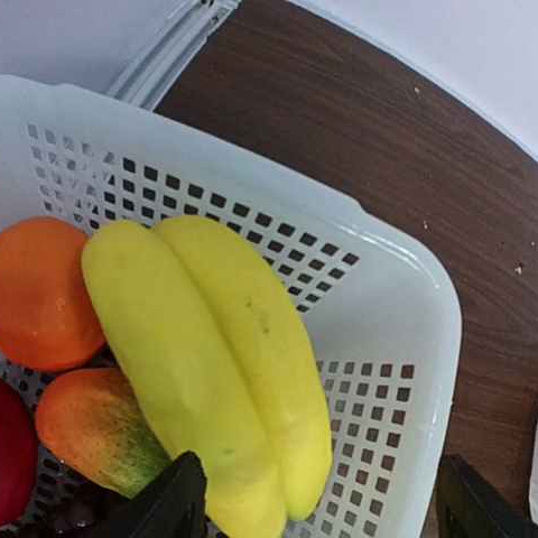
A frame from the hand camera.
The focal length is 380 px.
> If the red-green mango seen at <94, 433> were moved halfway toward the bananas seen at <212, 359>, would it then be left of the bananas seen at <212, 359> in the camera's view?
Yes
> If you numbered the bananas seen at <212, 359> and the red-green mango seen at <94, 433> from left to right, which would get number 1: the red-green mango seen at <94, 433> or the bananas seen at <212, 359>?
The red-green mango
